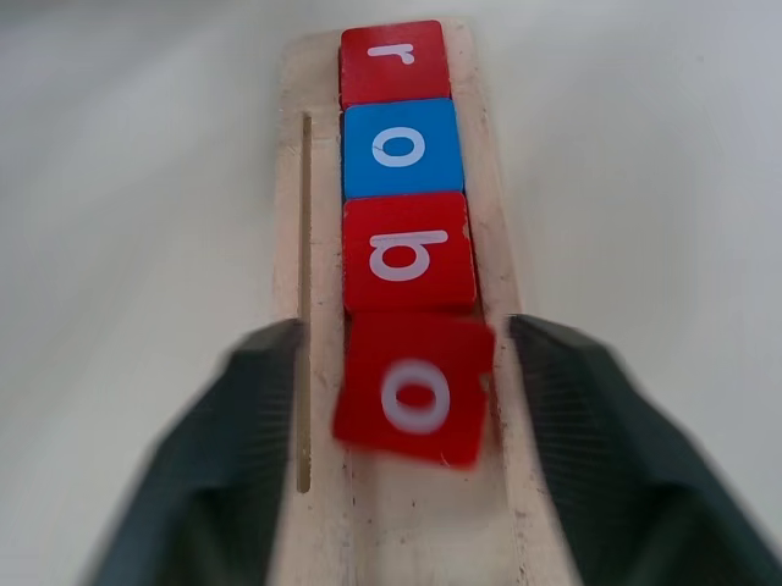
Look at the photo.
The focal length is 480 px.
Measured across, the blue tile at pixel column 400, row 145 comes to 3.1 cm.
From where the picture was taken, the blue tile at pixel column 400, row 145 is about 12.8 cm away.
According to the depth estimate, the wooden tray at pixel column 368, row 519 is 10.1 cm from the camera.
